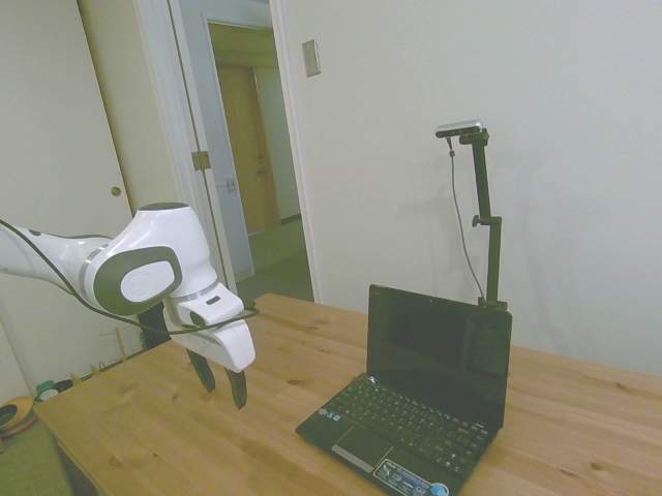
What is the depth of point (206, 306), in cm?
59.5
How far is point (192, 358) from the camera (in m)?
0.712
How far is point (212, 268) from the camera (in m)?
0.632
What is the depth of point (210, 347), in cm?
63.4
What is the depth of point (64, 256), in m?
0.564
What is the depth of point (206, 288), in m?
0.610
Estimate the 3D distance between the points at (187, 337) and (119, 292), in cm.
19.4
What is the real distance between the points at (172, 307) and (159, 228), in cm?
12.5
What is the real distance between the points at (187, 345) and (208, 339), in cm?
7.9
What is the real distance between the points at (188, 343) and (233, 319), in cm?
13.0
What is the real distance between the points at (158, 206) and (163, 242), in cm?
5.4
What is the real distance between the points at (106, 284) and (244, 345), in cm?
20.6
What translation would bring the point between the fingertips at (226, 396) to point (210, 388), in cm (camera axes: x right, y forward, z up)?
-3.3, 2.2, 0.7
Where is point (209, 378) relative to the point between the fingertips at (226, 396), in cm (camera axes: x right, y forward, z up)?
-3.4, 1.9, 2.4
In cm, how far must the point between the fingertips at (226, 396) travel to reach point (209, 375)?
4.9
